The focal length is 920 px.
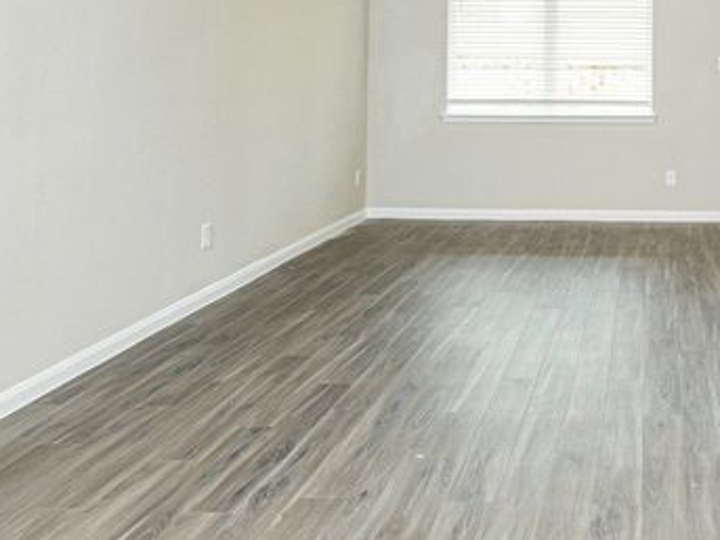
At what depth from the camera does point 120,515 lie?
9.83 ft

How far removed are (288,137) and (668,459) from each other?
13.5ft

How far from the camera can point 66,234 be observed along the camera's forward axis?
14.0ft

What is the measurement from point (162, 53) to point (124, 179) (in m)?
0.67

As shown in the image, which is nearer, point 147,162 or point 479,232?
point 147,162

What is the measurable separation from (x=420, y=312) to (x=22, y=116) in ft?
6.78

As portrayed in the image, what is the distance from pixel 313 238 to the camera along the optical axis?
703 cm

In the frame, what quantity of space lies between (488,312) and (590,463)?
6.62 ft

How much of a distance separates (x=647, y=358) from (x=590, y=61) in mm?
4214

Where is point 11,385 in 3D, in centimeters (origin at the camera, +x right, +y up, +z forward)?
(-120, -39, 403)

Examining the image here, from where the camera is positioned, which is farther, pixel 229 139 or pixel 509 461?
pixel 229 139

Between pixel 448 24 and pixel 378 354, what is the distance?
4.30 meters

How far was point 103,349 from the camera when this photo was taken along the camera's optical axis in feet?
15.0

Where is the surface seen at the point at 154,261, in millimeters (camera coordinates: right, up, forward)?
(-910, 71, 4956)

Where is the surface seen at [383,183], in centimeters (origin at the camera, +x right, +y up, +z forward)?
(25, 76, 823)

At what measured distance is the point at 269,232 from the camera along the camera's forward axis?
20.7ft

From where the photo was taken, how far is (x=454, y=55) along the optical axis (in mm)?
7885

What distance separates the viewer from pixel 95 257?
4490 mm

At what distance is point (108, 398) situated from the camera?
160 inches

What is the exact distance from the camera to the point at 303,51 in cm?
660

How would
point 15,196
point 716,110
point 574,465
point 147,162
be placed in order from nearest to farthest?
point 574,465 < point 15,196 < point 147,162 < point 716,110

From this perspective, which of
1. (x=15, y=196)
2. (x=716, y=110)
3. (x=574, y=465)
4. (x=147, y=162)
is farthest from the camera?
(x=716, y=110)

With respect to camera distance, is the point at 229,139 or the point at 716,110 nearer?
the point at 229,139
